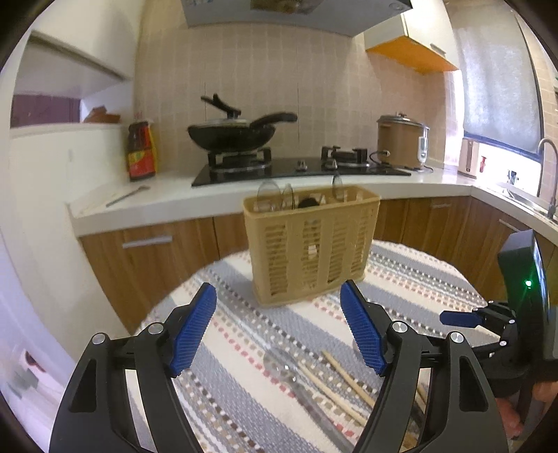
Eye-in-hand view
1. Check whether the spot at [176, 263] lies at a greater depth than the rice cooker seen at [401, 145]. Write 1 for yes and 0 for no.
0
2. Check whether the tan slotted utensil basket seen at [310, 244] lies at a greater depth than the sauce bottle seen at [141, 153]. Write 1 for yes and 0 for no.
0
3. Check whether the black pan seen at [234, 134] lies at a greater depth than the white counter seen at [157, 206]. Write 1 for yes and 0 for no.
1
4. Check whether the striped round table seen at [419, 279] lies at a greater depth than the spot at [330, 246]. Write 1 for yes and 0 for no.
1
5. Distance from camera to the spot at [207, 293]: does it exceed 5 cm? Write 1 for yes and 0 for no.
1
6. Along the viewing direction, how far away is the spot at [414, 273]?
33.4 cm.
